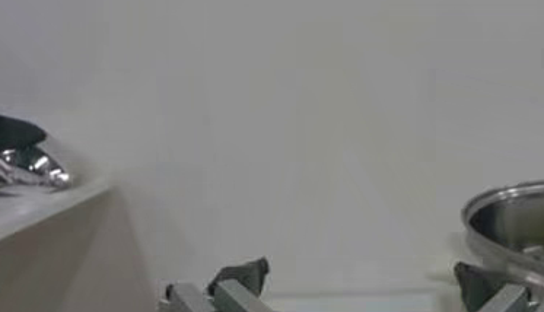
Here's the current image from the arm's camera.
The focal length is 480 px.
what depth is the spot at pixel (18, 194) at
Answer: Close to 70cm.
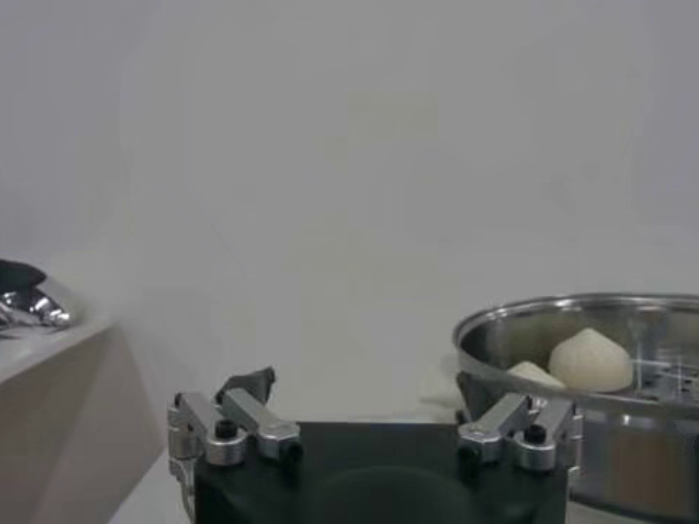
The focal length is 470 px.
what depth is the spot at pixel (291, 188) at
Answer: Close to 70cm.
